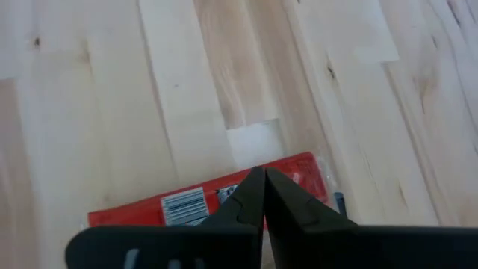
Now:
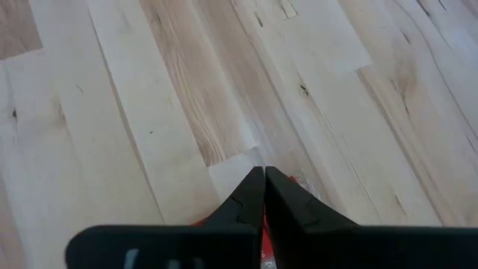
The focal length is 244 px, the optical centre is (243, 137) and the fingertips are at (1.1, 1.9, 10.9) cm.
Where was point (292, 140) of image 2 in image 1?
[312, 118]
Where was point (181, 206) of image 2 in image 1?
[197, 165]
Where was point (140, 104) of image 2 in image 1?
[168, 56]
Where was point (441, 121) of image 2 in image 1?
[452, 125]
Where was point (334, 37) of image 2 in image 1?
[366, 28]
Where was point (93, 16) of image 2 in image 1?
out of view
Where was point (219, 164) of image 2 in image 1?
[239, 129]
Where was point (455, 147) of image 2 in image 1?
[461, 151]
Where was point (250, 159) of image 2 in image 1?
[270, 129]
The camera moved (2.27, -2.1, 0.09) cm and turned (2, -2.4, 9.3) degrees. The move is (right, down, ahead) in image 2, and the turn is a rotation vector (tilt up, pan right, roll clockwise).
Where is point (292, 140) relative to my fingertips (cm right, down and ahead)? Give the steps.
Match in image 1: (312, 118)
Lens distortion: small
Without the rotation = (312, 118) rotated by (-2, 2.4, -9.3) degrees = (320, 115)
Disparity in x = 320 − 292 = 28 px
Pixels from centre = 320 − 243 = 77 px
Depth = (focal length × move right − pixels from centre × move ahead) / disparity = (244 × 2.27 − 77 × 0.09) / 28 = (553.88 − 6.93) / 28 = 546.95 / 28 = 19.5 cm
Right of the camera = (x − centre x) × depth / focal length = (292 − 243) × 19.5 / 244 = 3.9 cm
Down from the camera = (y − centre y) × depth / focal length = (140 − 137) × 19.5 / 244 = 0.2 cm
Offset = (right, down, depth) − fingertips = (3.9, 0.2, 19.5) − (1.1, 1.9, 10.9) = (2.8, -1.7, 8.6) cm
Between the fingers? no
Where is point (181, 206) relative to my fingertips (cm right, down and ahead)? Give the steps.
Match in image 1: (197, 165)
Lens distortion: small
Without the rotation = (197, 165) rotated by (-2, 2.4, -9.3) degrees = (213, 180)
Disparity in x = 213 − 181 = 32 px
Pixels from centre = 213 − 243 = -30 px
Depth = (focal length × move right − pixels from centre × move ahead) / disparity = (244 × 2.27 − (-30) × 0.09) / 32 = (553.88 − (-2.7)) / 32 = 556.58 / 32 = 17.4 cm
Right of the camera = (x − centre x) × depth / focal length = (181 − 243) × 17.4 / 244 = -4.4 cm
Down from the camera = (y − centre y) × depth / focal length = (206 − 137) × 17.4 / 244 = 4.9 cm
Offset = (right, down, depth) − fingertips = (-4.4, 4.9, 17.4) − (1.1, 1.9, 10.9) = (-5.5, 3.0, 6.5) cm
Between the fingers? no
